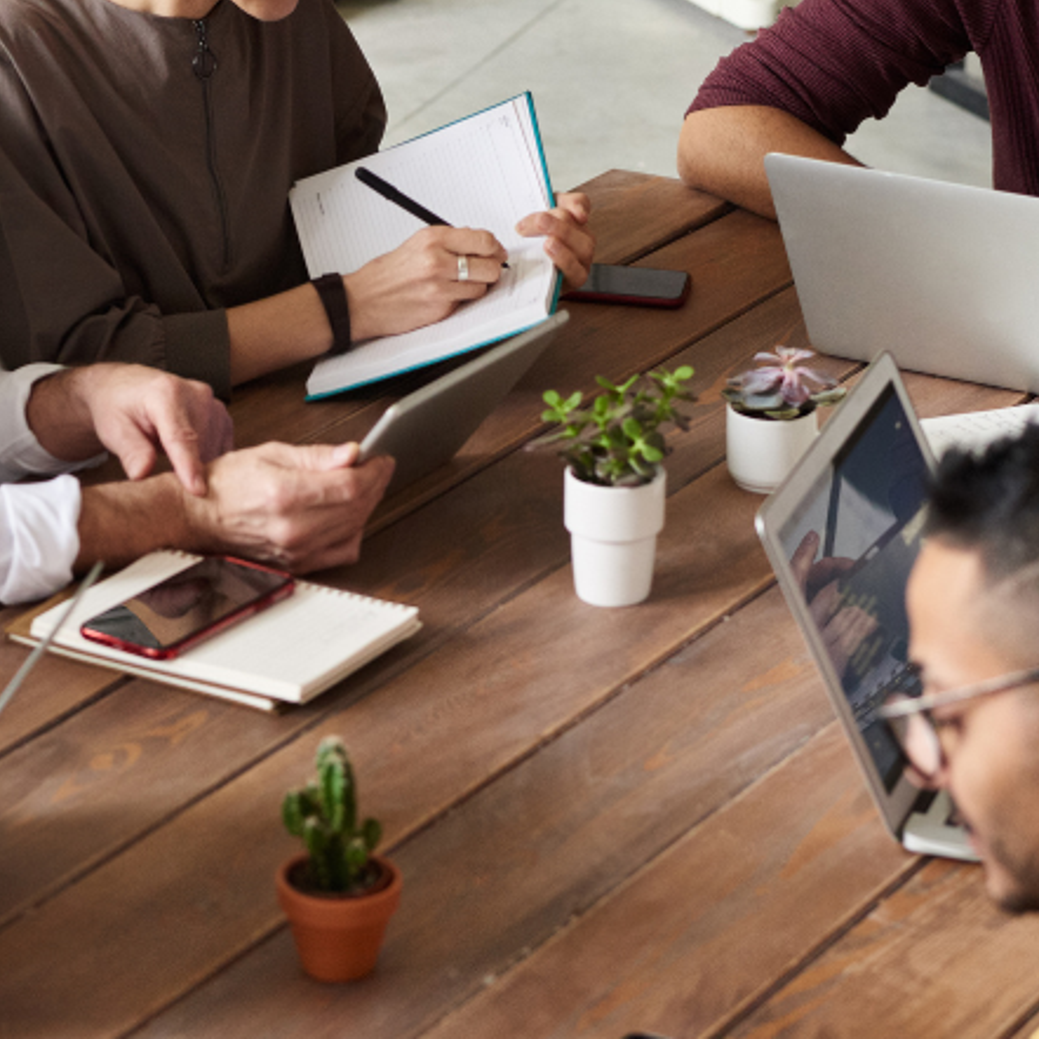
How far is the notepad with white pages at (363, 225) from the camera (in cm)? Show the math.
Edges: (529, 96), (310, 397)
True size ≈ 36.9 cm
Size in the image = √((529 - 310)² + (397 - 96)²) = 372 px
Focal length ≈ 2460 px
Distance = focal length · true size / size in the image = 2460 · 36.9 / 372 = 244.0 cm
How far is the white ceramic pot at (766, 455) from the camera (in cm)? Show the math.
Edges: (725, 436), (817, 436)
True size ≈ 7.4 cm
Size in the image = 817 - 725 = 92 px
Distance = focal length · true size / size in the image = 2460 · 7.4 / 92 = 197.9 cm
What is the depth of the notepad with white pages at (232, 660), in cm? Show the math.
Edges: (9, 635), (418, 619)
True size ≈ 29.0 cm
Size in the image = √((418 - 9)² + (635 - 619)²) = 409 px
Distance = focal length · true size / size in the image = 2460 · 29.0 / 409 = 174.4 cm
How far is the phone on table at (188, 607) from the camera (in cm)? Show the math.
Edges: (82, 633), (294, 580)
True size ≈ 15.9 cm
Size in the image = √((294 - 82)² + (633 - 580)²) = 219 px
Distance = focal length · true size / size in the image = 2460 · 15.9 / 219 = 178.6 cm
